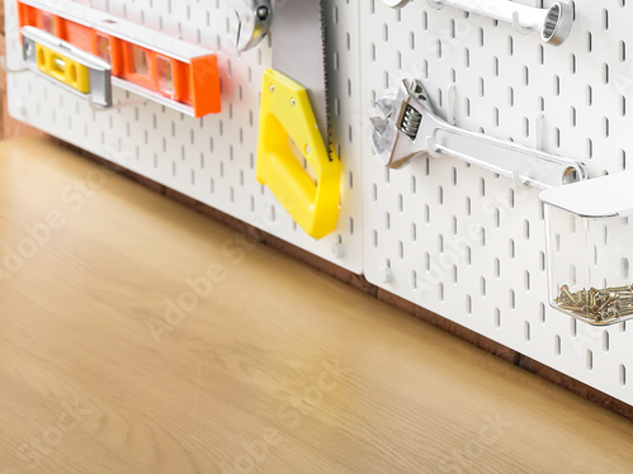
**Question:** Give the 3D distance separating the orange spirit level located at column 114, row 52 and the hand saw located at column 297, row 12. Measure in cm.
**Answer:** I get 28 centimeters.

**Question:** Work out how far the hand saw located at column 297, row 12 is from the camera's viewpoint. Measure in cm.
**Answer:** Its depth is about 188 centimeters.

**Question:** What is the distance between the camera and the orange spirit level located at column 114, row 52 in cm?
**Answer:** It's roughly 207 centimeters from the lens.

